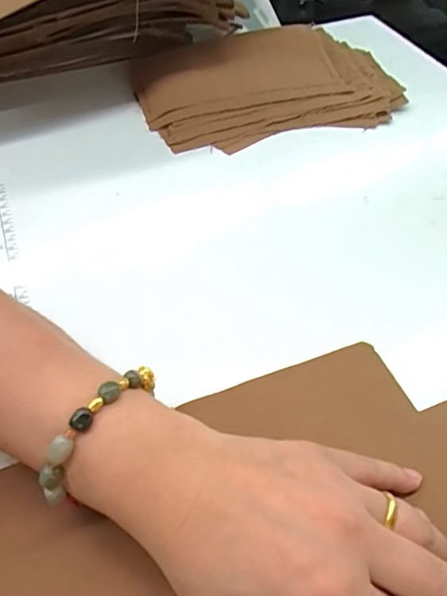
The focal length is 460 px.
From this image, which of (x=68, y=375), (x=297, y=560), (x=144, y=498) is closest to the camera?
(x=297, y=560)

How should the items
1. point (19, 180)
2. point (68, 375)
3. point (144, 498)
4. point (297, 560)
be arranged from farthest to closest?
point (19, 180), point (68, 375), point (144, 498), point (297, 560)

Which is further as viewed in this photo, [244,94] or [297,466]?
[244,94]

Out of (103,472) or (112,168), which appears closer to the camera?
(103,472)

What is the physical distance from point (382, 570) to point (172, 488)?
0.089 m

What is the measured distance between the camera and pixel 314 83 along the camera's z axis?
46.9 centimetres

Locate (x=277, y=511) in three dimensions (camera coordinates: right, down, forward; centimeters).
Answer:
(2.2, 8.7, 18.9)

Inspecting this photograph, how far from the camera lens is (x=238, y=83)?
461 mm

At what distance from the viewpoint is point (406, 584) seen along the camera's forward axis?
7.15 inches

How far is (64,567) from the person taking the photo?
0.729 ft

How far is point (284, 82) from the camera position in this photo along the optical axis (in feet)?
1.524

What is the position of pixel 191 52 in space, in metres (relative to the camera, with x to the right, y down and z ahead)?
(-0.034, -0.259, 0.489)

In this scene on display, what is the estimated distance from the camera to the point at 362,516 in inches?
7.47

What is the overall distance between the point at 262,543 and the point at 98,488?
74mm

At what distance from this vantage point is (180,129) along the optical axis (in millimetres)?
438

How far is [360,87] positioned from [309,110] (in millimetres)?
64

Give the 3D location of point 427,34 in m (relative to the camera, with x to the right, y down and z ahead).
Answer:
(0.752, -0.972, 1.711)

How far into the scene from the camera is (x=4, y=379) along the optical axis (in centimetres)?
21.6

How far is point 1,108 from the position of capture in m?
0.461

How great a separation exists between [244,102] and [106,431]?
354 millimetres

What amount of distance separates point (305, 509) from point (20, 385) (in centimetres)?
13.8

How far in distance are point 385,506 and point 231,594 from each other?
0.076 m

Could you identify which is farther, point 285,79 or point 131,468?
point 285,79
